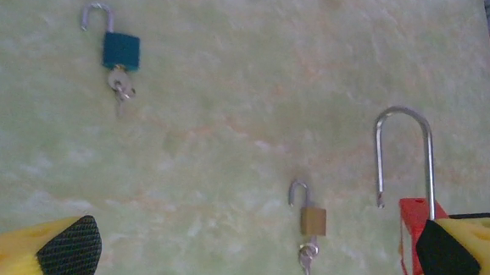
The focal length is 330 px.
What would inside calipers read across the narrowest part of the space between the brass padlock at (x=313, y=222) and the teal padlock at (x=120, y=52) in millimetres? 159
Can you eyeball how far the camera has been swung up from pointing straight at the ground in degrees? 34
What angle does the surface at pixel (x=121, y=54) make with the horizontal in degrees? 2
